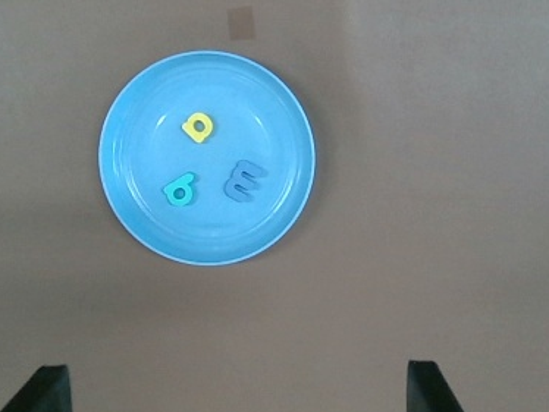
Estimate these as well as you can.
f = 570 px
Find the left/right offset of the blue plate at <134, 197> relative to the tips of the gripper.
Left: 5.0 inches.

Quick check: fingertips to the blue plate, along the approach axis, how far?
Approx. 14.8 inches.

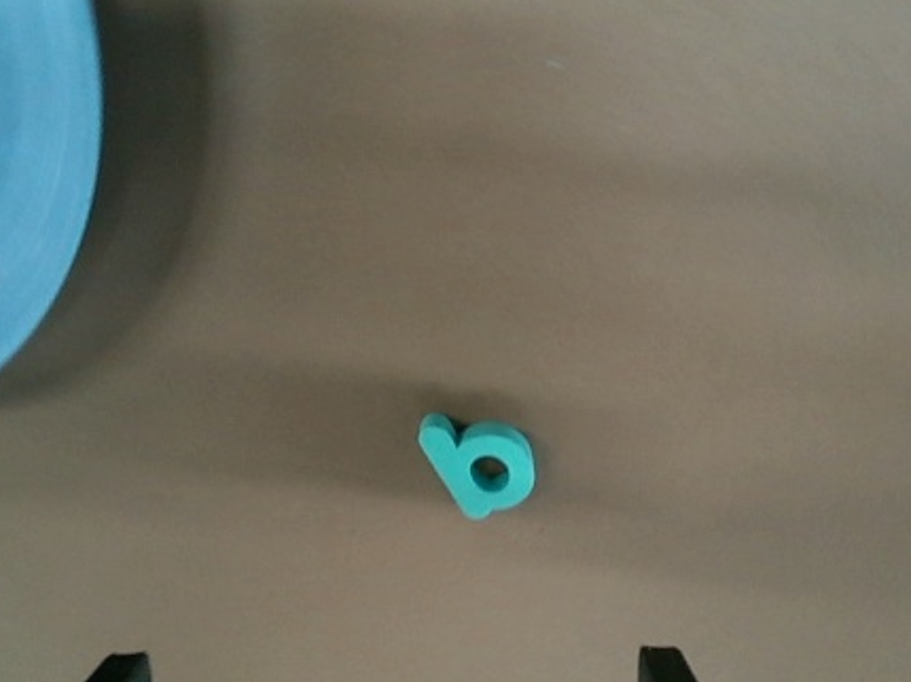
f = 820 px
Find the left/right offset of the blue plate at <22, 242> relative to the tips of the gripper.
Left: 3.8 inches.

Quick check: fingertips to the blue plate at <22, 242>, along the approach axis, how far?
Approx. 1.8 inches.

